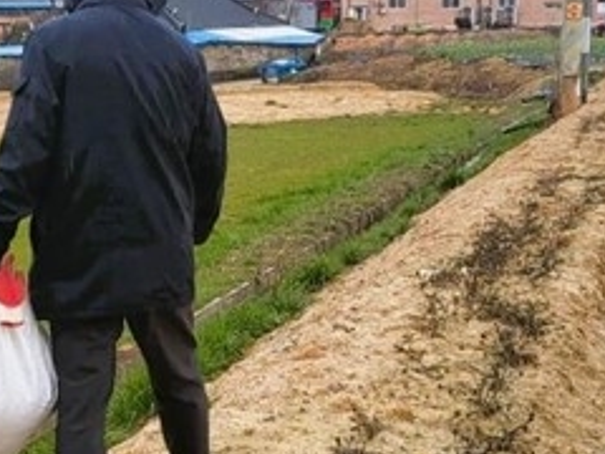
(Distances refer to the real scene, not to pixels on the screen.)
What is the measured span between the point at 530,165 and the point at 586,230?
5.59m

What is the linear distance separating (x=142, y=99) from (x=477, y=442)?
2.46 meters

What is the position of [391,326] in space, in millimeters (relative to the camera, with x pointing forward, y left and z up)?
(8030, -481, -535)

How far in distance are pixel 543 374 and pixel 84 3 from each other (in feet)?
11.5

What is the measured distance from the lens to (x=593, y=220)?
11583 mm

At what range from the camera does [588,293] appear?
8962 mm

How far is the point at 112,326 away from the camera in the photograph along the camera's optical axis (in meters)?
4.43

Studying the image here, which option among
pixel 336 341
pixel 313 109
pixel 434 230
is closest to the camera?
pixel 336 341

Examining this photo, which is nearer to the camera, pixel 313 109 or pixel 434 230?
pixel 434 230

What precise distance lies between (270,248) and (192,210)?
10.2 metres

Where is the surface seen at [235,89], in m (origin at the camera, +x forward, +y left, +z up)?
(56.13, 2.50, 5.15)

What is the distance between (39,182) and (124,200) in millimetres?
246

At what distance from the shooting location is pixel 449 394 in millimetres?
6746

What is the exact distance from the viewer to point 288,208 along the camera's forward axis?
18.4 metres

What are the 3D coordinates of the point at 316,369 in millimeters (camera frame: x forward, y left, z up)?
(7201, -67, -685)

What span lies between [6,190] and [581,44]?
67.3 feet

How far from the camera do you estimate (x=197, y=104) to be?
453cm

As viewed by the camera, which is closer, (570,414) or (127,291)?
(127,291)

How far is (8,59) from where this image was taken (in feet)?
199

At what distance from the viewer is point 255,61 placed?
223 ft

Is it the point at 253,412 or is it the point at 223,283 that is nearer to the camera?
the point at 253,412

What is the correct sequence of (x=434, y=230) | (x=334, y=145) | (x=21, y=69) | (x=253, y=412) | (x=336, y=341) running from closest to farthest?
1. (x=21, y=69)
2. (x=253, y=412)
3. (x=336, y=341)
4. (x=434, y=230)
5. (x=334, y=145)

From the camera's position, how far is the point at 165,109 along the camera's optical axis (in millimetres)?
4394
